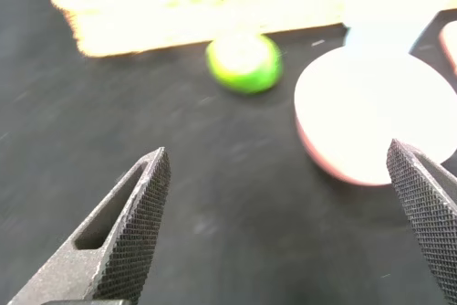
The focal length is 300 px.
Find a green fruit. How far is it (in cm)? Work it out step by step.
Pixel: (244, 63)
Opposite edges: (244, 34), (244, 92)
Span in the image = 92 − 34 = 58 px
True span ≈ 6.4 cm
Distance = focal length × true span ÷ span in the image = 300 × 6.4 ÷ 58 = 33.1 cm
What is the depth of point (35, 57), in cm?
36.7
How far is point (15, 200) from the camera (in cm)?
28.1
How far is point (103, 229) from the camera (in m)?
0.084
